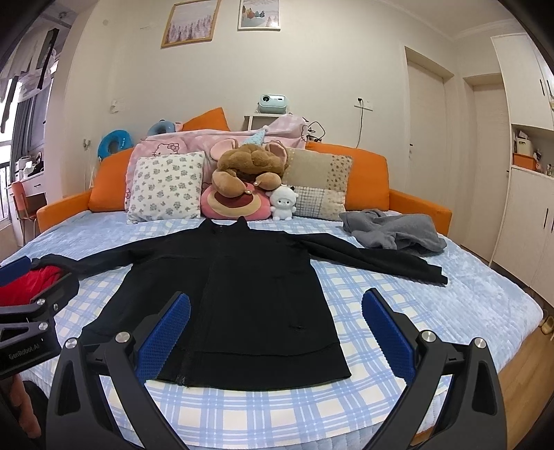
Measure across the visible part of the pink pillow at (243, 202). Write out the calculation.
Physical size ≈ 33.7 cm
Edge pixels: (200, 202), (269, 202)
Size in the image = 269 - 200 = 69 px
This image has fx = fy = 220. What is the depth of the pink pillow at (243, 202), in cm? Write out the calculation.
Distance from the camera = focal length × physical size / size in the image = 220 × 33.7 / 69 = 107.4 cm
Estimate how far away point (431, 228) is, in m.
0.618
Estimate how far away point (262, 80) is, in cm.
127.4
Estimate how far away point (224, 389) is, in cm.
22.0
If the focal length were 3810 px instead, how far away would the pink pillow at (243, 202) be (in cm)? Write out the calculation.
Distance from the camera = focal length × physical size / size in the image = 3810 × 33.7 / 69 = 1860.8 cm
